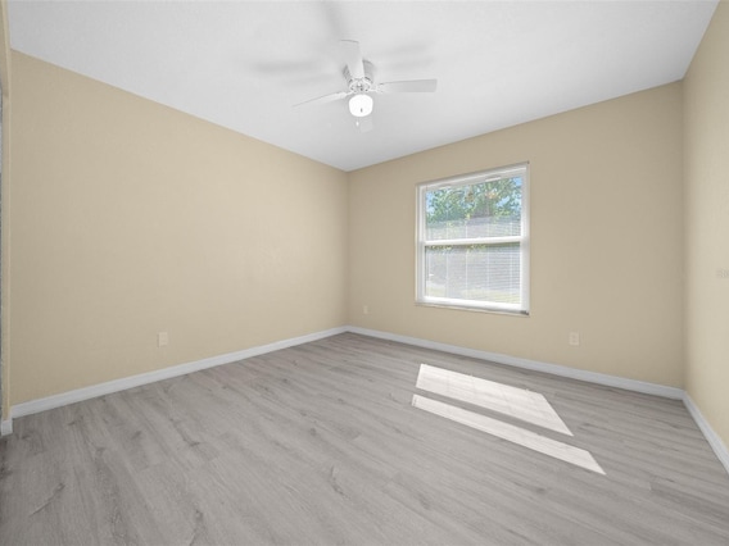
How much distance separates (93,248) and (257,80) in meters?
1.92

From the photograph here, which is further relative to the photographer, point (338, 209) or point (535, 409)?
point (338, 209)

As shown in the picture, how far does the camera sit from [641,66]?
2385 mm

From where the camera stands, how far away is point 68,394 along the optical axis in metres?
2.22

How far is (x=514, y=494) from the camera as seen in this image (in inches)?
58.5

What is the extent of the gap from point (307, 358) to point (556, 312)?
2.69 metres

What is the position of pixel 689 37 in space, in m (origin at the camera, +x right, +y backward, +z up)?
(2.16, -2.12, 1.57)

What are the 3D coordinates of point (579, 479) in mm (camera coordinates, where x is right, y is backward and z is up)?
(1086, -1592, -1057)

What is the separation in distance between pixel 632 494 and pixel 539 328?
1841mm

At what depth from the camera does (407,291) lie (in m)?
4.23

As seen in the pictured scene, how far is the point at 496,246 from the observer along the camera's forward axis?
3.52 metres

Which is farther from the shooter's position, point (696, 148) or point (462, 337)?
point (462, 337)

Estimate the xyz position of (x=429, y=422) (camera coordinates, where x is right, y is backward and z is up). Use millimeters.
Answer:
(440, -2124, -1041)

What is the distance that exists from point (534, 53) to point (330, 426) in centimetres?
300

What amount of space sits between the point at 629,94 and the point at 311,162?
11.3 feet

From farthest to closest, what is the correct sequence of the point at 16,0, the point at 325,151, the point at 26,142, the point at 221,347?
the point at 325,151, the point at 221,347, the point at 26,142, the point at 16,0

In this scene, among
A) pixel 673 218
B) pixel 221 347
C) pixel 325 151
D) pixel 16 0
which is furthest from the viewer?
pixel 325 151

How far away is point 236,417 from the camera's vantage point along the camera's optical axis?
84.2 inches

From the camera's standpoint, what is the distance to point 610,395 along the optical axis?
263 cm

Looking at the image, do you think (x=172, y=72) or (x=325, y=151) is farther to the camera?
(x=325, y=151)

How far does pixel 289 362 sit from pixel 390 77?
2.94 metres

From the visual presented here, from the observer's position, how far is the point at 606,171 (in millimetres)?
2861

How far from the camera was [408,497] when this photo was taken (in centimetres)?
144
